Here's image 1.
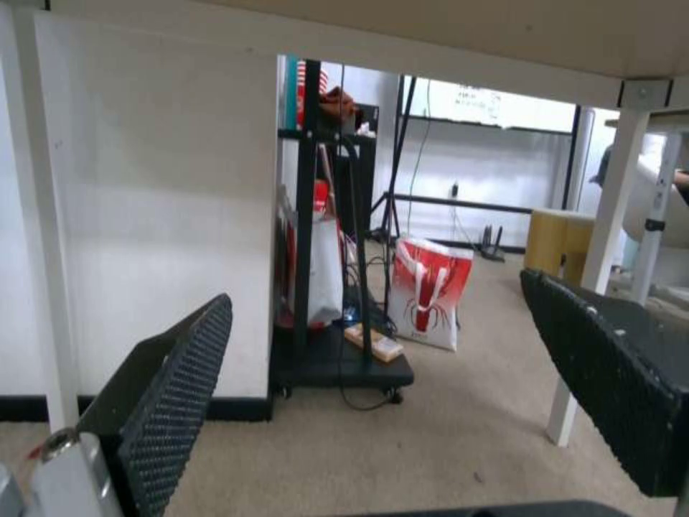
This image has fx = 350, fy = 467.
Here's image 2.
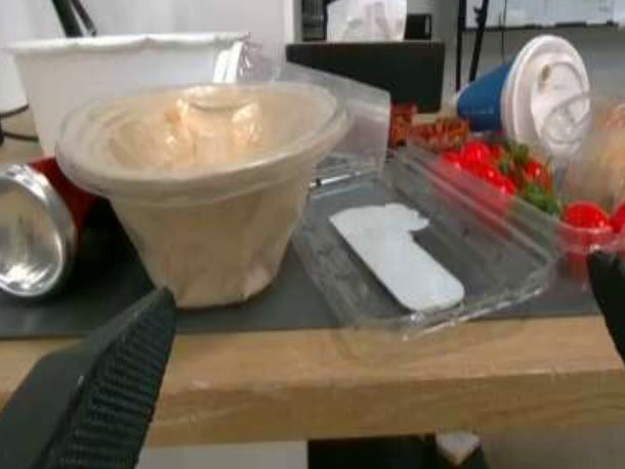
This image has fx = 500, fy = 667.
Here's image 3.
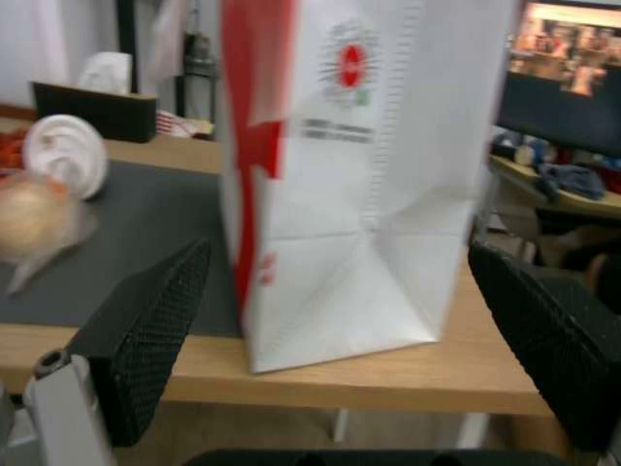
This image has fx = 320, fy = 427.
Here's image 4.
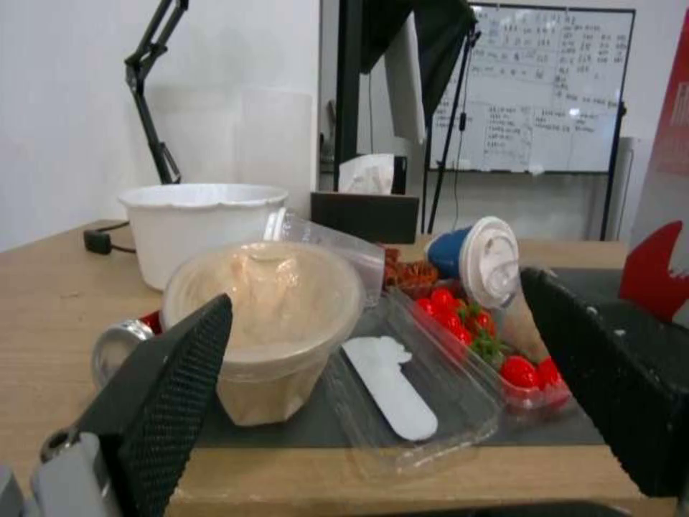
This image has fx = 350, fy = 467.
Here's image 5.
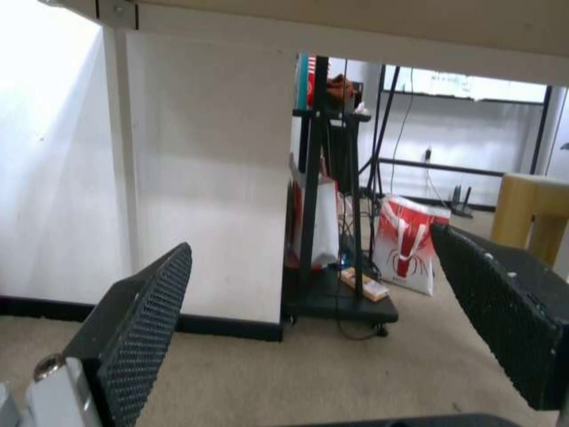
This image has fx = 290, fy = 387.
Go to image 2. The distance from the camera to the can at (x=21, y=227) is 23.5 cm.
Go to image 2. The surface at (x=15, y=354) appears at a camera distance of 21.6 cm.
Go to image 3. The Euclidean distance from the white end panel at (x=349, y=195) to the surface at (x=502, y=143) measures 133.7 cm.
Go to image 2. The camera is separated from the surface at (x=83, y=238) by 25.7 cm.
